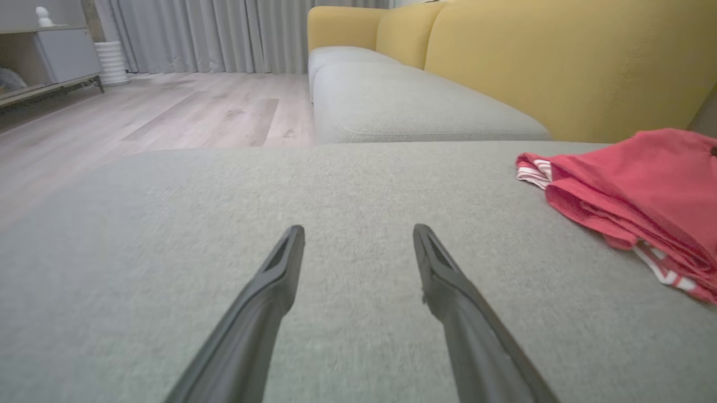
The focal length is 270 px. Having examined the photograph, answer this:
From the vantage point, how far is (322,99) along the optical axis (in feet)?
2.943

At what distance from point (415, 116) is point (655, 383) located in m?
0.580

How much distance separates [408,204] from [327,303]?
0.407 ft

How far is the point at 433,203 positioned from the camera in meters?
0.255

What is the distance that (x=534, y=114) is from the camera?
0.768 m

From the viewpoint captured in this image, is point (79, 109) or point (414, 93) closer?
point (414, 93)

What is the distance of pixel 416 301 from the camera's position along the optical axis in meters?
0.171

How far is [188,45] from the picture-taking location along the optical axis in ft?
9.821

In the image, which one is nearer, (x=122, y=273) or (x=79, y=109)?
(x=122, y=273)

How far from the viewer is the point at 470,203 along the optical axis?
257mm

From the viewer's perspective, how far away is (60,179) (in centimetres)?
101.3

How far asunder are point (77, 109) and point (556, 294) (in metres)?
2.759

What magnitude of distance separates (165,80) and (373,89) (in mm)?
2956

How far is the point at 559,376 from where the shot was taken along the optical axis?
140 mm

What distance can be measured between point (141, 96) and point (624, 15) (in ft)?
9.364

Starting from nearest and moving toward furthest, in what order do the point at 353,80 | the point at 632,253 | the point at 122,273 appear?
the point at 122,273 → the point at 632,253 → the point at 353,80

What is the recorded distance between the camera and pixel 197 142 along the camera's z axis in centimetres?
137.4

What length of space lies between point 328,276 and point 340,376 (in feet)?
0.205

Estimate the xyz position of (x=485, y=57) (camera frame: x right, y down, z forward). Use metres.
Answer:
(0.464, -0.572, 0.980)

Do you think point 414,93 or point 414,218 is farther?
point 414,93

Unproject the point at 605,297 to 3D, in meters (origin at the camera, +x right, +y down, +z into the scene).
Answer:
(0.167, 0.057, 0.178)

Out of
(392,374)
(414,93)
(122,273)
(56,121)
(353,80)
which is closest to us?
(392,374)

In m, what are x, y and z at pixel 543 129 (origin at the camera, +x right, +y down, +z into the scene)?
(0.464, -0.212, 0.671)
